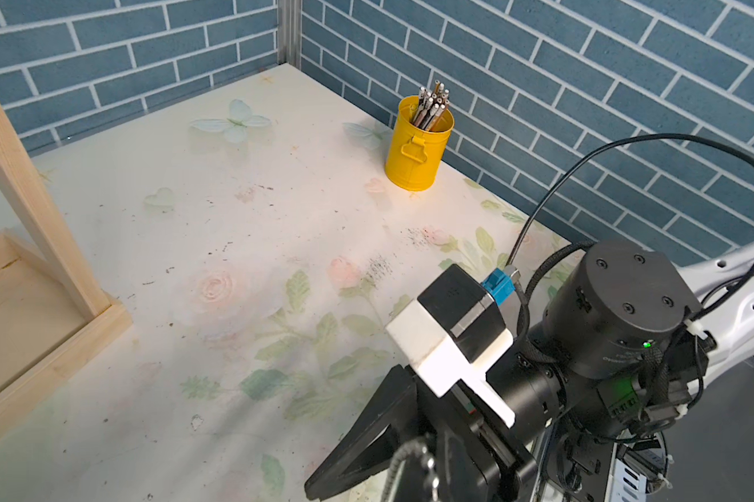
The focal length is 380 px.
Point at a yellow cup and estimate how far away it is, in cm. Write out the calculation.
Location: (418, 147)
Edge pixels: (393, 136), (442, 154)
Size in the image = √((442 − 393)² + (154 − 136)²) = 52 px
True size ≈ 8.3 cm
Depth = focal length × true size / size in the image = 380 × 8.3 / 52 = 60.7 cm
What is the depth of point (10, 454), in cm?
31.4
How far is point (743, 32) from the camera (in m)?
0.464
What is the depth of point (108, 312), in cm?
37.0
